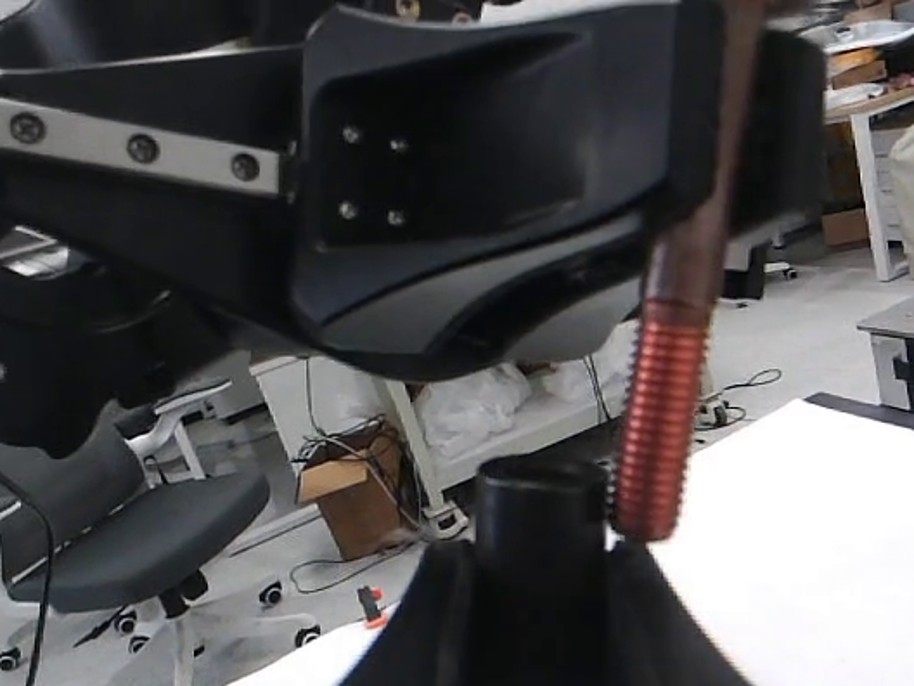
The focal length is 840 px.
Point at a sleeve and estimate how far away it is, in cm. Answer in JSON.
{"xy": [539, 589], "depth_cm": 10.2}
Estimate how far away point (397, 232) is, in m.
0.133
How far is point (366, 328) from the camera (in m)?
0.145
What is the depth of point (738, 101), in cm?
10.9
